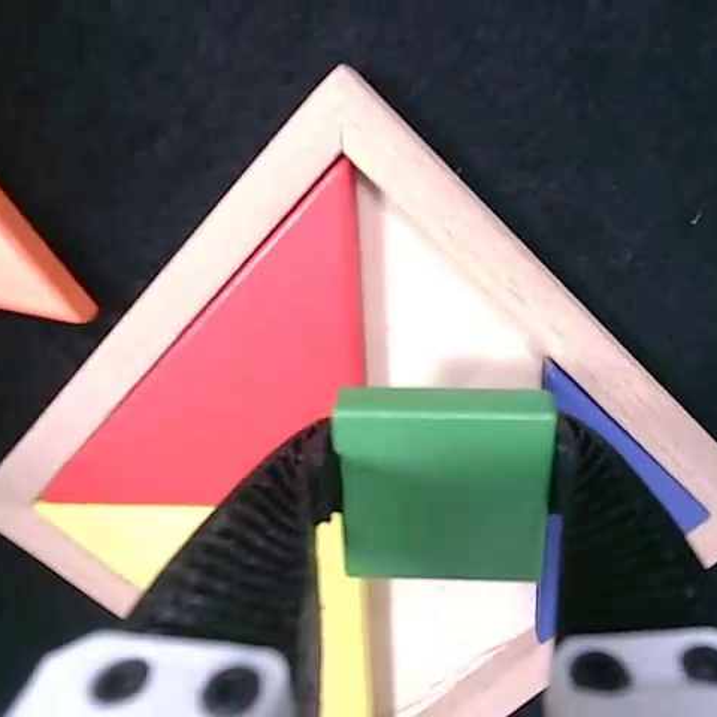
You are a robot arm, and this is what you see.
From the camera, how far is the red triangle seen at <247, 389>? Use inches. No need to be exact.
The depth is 5 inches.
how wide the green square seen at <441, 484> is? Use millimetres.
About 37 millimetres, judging by the image.
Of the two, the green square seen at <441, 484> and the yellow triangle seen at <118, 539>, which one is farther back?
The yellow triangle is deeper.
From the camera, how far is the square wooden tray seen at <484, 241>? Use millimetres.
The square wooden tray seen at <484, 241> sits about 128 millimetres away.
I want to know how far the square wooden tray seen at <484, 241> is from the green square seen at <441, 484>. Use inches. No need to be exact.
approx 2 inches
